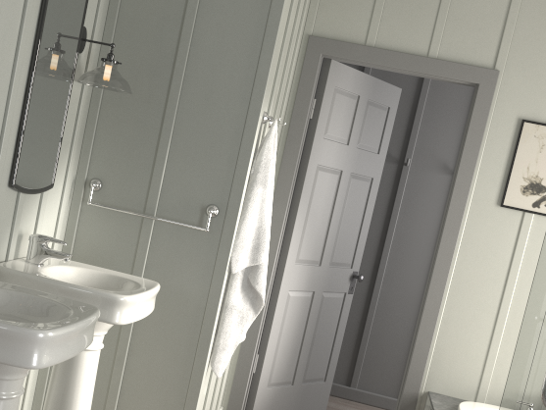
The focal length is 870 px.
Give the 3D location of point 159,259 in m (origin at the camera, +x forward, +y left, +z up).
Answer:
(3.84, 0.51, -0.24)

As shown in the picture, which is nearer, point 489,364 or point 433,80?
point 489,364

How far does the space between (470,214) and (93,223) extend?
6.65ft

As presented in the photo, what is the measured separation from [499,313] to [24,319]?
2.82 metres

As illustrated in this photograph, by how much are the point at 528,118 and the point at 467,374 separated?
1384 millimetres

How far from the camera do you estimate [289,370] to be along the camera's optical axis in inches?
201

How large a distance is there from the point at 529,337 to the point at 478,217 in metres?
1.89

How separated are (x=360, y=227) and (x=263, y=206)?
164cm

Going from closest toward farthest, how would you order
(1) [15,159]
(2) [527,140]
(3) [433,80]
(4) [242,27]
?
(1) [15,159]
(4) [242,27]
(2) [527,140]
(3) [433,80]

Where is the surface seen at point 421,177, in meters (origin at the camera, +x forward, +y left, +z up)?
(6.02, -1.01, 0.18)

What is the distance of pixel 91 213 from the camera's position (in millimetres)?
3871

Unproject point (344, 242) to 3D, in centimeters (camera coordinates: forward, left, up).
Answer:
(530, -43, -23)

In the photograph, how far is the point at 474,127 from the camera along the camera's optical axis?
467 cm

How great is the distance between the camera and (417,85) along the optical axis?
19.7 ft

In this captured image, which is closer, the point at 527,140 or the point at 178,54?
the point at 178,54

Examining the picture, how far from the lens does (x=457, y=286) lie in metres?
4.71

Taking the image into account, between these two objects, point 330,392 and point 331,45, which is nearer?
point 331,45

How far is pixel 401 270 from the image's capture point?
604 centimetres

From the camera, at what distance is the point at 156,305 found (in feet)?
12.6

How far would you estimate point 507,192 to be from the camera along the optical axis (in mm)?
4663

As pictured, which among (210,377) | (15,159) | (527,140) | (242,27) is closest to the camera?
(15,159)

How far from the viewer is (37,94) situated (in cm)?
321

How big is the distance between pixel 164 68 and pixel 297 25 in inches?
36.0
